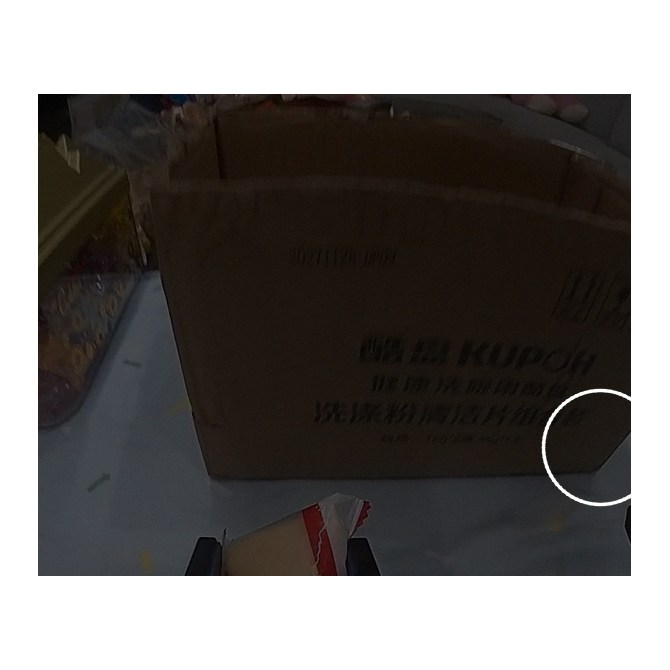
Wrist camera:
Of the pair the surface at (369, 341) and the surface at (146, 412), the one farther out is the surface at (146, 412).
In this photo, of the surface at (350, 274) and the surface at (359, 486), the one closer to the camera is the surface at (350, 274).
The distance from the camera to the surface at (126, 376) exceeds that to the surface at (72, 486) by 6.8 cm.
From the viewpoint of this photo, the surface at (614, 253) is 13.5 cm away.
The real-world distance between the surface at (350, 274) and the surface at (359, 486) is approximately 12.0 cm.
